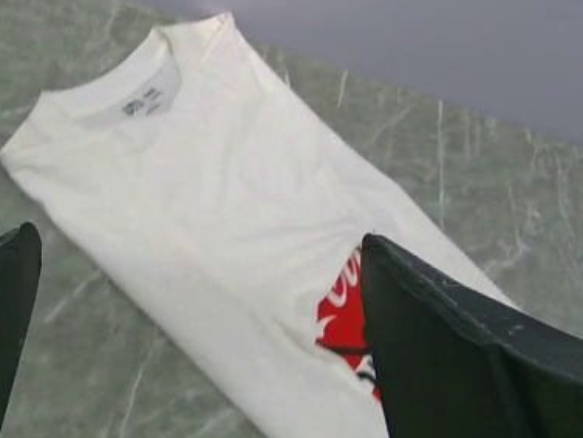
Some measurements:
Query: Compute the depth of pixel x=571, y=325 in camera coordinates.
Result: That's 29.0 in.
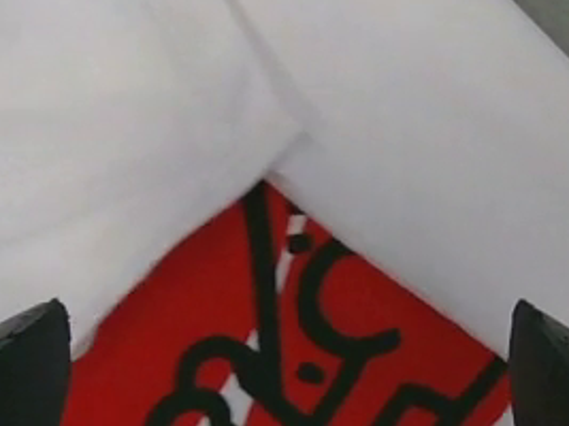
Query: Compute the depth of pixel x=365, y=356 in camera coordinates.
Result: That's 10.0 in.
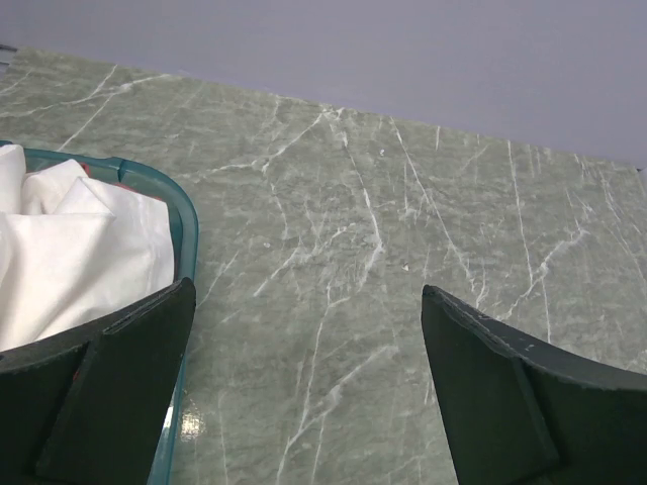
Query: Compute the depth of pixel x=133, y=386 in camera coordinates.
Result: That's 4.1 in.
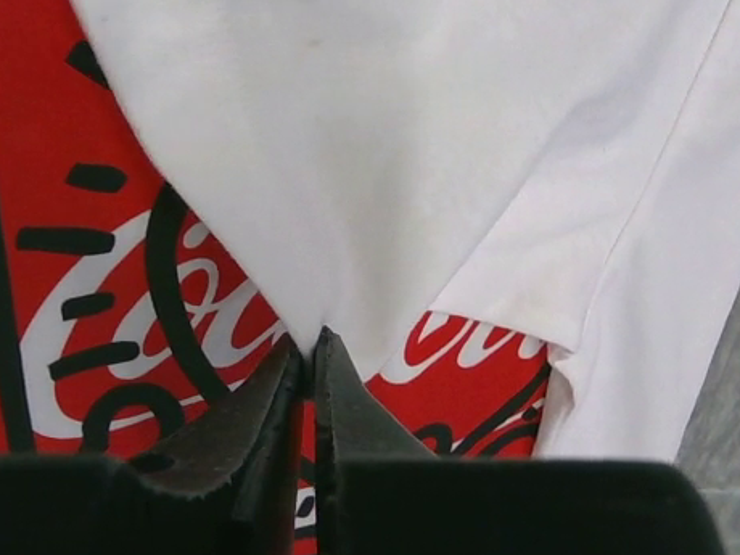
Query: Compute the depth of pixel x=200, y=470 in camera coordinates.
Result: That's 2.8 in.
